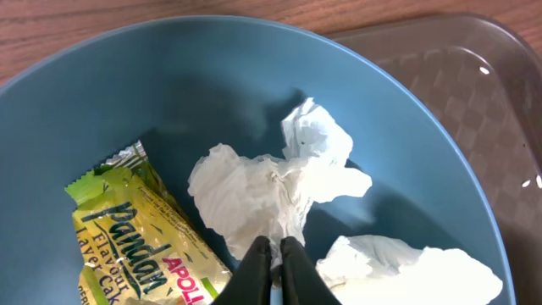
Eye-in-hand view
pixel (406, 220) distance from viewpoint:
126 millimetres
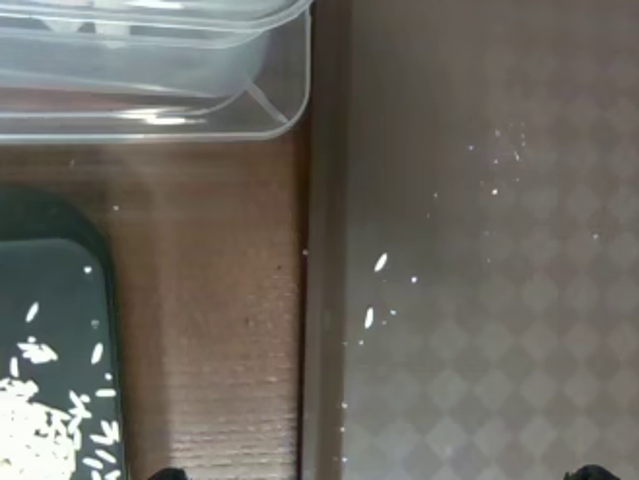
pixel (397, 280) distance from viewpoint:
225 millimetres
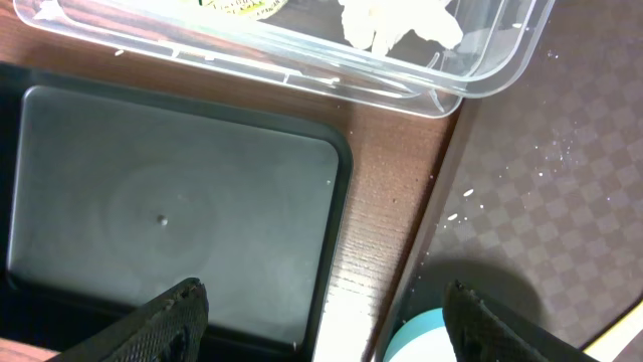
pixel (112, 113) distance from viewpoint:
247 millimetres
